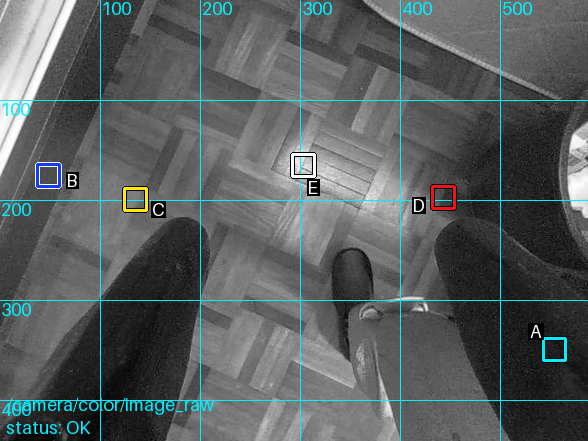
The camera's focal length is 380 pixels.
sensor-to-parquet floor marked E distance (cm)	68.0
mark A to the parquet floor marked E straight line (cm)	63.1
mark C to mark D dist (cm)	56.1
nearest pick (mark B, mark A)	mark A
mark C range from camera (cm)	68.7
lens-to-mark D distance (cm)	67.5
